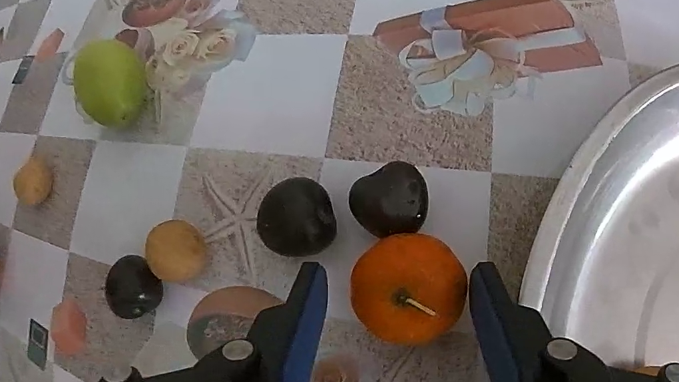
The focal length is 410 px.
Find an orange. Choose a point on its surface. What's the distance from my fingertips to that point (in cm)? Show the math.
Where the fingertips would meet: at (397, 281), depth ≈ 12.9 cm
Orange: at (409, 283), depth ≈ 11.6 cm
Ahead = object depth - fingertip depth = 11.6 - 12.9 = -1.3 cm
Right of the fingertips ≈ 0.3 cm
Down from the fingertips ≈ -0.3 cm
Straight-line distance = sqrt(ahead^2 + right^2 + down^2) = sqrt((-1.3)^2 + 0.3^2 + (-0.3)^2) = 1.4 cm
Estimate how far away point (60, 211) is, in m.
0.165
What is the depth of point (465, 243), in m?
0.147
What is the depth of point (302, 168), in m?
0.162
